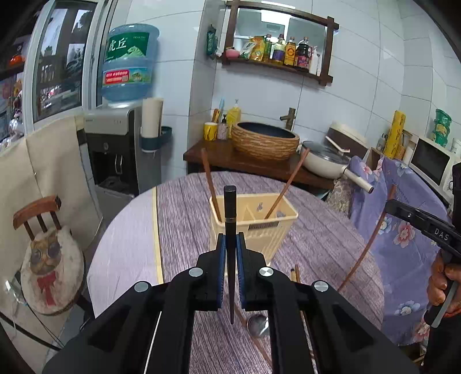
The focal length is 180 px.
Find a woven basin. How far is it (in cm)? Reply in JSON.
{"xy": [265, 141], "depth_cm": 78.6}
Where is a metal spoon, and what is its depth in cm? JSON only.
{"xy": [257, 324], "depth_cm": 23.6}
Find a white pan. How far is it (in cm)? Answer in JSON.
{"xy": [325, 160], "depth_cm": 74.4}
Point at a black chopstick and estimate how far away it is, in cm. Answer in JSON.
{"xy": [230, 213], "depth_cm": 10.5}
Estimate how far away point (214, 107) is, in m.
1.127
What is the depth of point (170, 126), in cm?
85.0
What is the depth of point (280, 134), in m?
1.045
